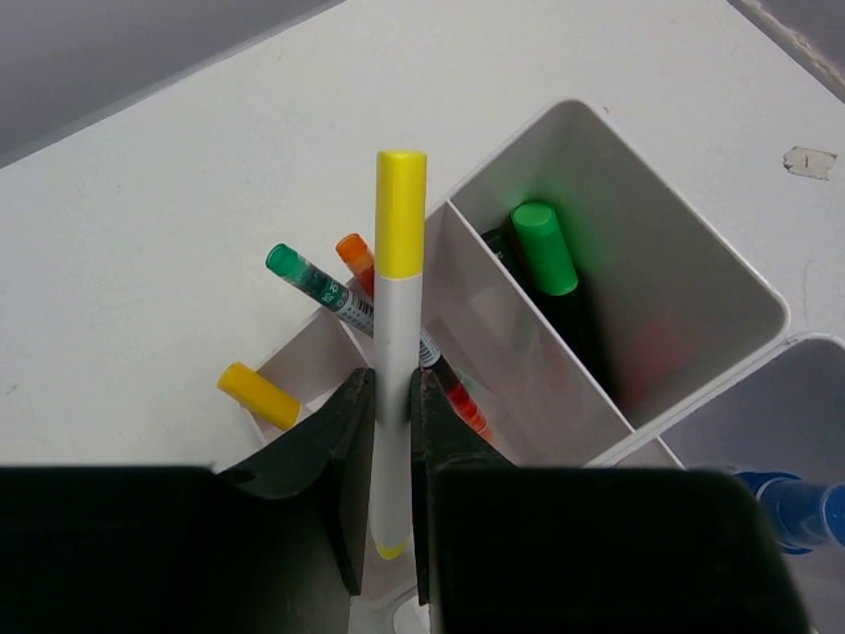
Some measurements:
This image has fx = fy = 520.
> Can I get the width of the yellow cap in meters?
~0.012 meters.
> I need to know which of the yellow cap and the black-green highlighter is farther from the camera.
The black-green highlighter.
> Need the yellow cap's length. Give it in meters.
~0.031 meters.
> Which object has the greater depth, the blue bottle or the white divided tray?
The white divided tray.
